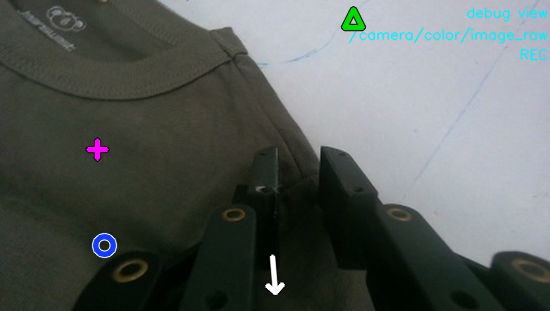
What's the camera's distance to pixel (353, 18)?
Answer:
15.0 cm
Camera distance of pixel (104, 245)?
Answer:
8.9 cm
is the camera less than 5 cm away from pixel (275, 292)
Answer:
nope
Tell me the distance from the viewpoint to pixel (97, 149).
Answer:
10.0 cm
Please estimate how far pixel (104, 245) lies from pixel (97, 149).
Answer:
3.4 cm
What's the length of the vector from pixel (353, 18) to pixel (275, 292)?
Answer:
13.8 cm
